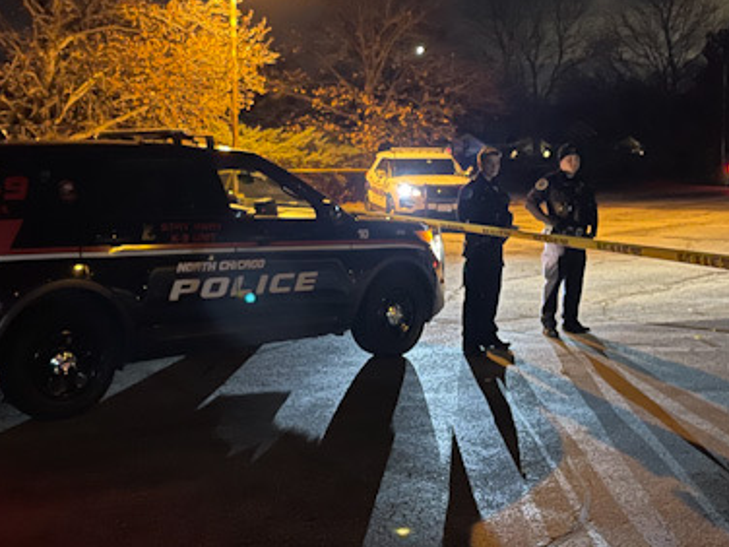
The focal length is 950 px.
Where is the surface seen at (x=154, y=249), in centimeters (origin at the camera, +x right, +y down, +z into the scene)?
(-133, -15, 592)

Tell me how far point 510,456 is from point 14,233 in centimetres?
306

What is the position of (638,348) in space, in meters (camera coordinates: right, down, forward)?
(2.25, 0.61, 7.90)

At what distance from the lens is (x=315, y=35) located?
110 ft

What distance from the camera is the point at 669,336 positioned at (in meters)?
8.39

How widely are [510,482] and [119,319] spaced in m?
2.60

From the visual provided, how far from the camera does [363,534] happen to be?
4122mm

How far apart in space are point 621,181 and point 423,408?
147ft

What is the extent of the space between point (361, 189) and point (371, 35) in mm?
8344

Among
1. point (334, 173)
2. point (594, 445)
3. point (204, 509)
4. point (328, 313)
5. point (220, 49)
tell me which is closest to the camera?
point (204, 509)

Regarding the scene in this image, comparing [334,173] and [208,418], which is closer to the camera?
[208,418]

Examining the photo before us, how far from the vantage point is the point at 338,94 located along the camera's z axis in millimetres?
33604

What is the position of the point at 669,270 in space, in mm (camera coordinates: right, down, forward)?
(4052, -45, 12774)

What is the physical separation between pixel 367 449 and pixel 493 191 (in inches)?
134

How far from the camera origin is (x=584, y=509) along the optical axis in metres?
4.41

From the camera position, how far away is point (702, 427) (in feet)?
18.5

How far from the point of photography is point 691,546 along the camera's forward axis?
4.01 m

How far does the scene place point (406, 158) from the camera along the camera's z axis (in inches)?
783

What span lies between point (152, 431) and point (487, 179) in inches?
147

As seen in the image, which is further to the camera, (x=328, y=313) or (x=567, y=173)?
(x=567, y=173)

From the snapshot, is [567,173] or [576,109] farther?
[576,109]

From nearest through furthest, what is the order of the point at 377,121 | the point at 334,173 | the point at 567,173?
the point at 567,173, the point at 334,173, the point at 377,121

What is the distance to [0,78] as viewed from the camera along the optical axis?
18.0 meters
